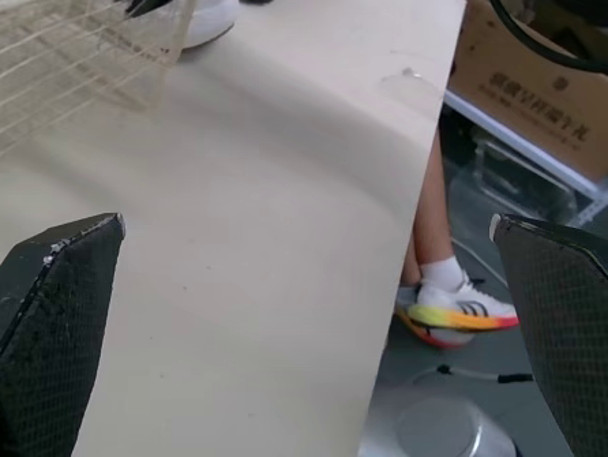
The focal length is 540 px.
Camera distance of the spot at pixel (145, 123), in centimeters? 30.8cm
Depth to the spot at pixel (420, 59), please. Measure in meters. 0.518m
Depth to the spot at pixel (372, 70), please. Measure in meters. 0.465m
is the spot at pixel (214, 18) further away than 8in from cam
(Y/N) Y
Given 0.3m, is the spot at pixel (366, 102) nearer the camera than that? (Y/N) N
